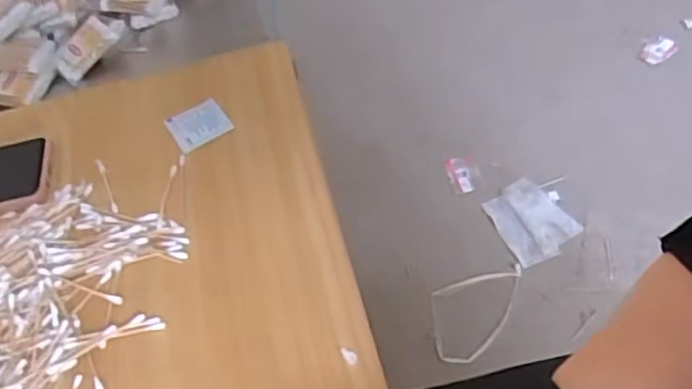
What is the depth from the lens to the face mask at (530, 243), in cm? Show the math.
Edges: (563, 176), (433, 336)
Real size parallel to the image plane ≈ 32.3 cm
Size in the image = √((563 − 433)² + (336 − 176)²) = 206 px
Focal length ≈ 680 px
Distance from the camera = focal length × real size ÷ size in the image = 680 × 32.3 ÷ 206 = 106.6 cm
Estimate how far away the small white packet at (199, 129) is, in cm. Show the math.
Edges: (173, 138), (224, 111)
Real size parallel to the image plane ≈ 5.1 cm
Size in the image = √((224 − 173)² + (138 − 111)²) = 58 px
Distance from the camera = focal length × real size ÷ size in the image = 680 × 5.1 ÷ 58 = 59.8 cm
